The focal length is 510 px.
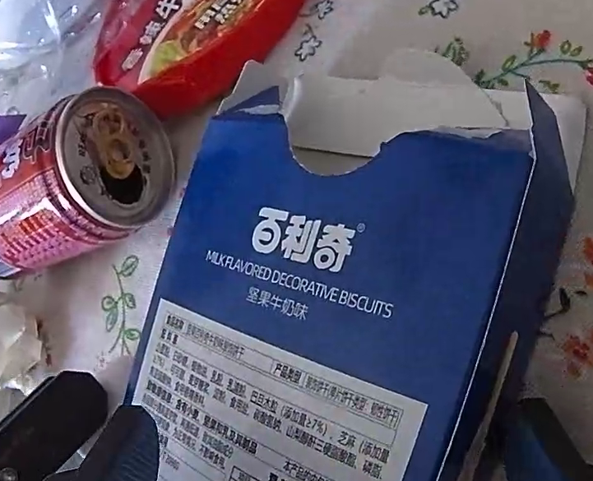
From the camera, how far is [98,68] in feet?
0.777

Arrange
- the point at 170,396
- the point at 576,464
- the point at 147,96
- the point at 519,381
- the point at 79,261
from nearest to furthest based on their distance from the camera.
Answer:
the point at 576,464 → the point at 519,381 → the point at 170,396 → the point at 147,96 → the point at 79,261

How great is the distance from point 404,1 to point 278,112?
0.057 meters

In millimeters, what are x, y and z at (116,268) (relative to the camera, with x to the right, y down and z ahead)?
(-66, 10, 212)

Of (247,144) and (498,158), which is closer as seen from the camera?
(498,158)

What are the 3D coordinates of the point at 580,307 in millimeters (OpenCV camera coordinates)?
(58, 14, 110)

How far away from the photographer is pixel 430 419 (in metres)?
0.098

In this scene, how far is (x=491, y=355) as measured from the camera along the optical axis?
10.0 centimetres

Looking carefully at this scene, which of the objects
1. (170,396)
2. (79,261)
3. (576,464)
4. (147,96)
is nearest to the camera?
(576,464)

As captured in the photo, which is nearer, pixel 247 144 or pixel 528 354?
pixel 528 354

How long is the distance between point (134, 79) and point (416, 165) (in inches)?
5.43

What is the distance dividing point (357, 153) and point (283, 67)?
0.245 feet

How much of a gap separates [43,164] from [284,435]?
0.371 feet

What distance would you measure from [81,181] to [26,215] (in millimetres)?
28

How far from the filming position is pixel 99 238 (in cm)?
18.7

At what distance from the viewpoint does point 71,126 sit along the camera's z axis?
0.173m

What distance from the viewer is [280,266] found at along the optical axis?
0.412 ft

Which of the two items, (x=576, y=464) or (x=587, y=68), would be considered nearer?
(x=576, y=464)

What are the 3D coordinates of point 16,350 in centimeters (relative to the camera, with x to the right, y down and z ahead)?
(-10.9, 4.2, 20.8)

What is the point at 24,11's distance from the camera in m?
0.250

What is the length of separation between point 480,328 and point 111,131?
0.137 m

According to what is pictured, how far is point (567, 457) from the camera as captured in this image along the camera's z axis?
0.288ft

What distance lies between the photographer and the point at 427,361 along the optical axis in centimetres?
10.1
